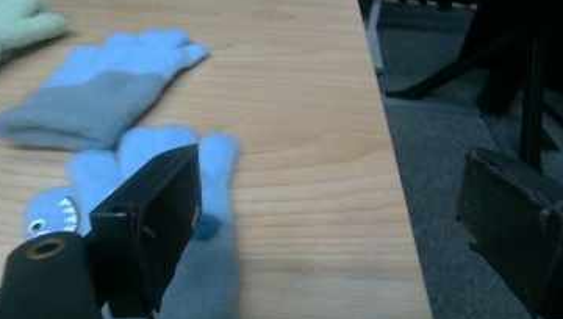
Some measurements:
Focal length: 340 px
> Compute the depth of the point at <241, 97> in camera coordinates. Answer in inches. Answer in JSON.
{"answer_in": 8.3}
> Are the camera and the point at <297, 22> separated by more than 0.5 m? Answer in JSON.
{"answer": false}
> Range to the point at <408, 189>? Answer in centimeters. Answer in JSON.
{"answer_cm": 94.7}
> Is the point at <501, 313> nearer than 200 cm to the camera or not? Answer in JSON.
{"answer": true}
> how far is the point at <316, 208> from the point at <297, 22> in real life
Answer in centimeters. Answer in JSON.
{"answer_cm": 20.1}
